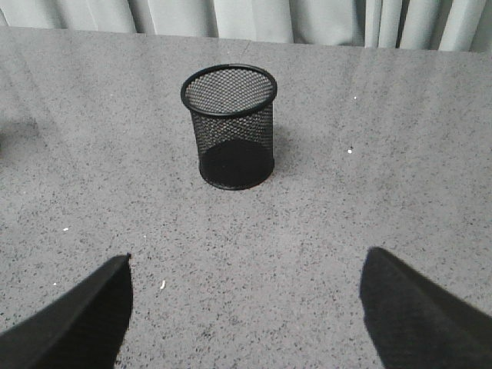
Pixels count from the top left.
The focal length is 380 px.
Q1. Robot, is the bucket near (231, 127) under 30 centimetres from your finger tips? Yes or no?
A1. Yes.

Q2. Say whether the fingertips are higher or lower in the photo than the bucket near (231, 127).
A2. Lower.

